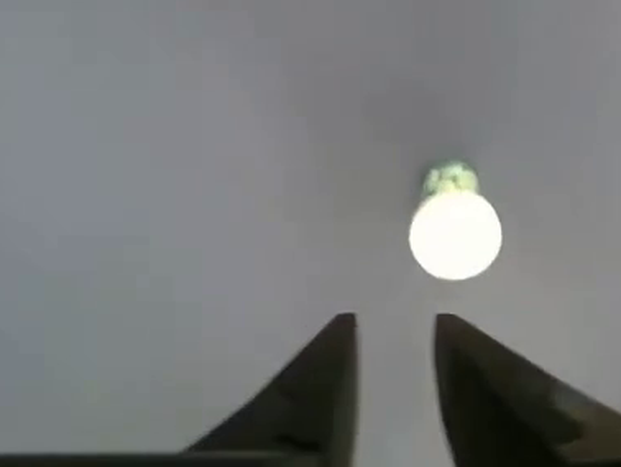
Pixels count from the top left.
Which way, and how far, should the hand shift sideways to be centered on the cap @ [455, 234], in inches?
0.7 right
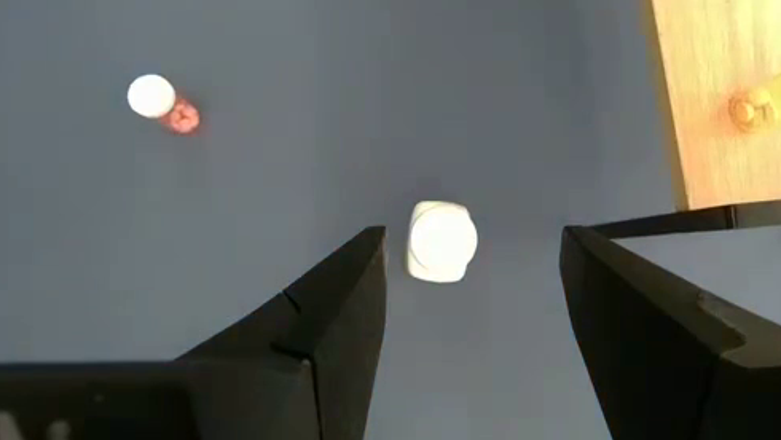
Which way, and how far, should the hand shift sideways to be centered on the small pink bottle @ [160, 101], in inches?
7.2 left
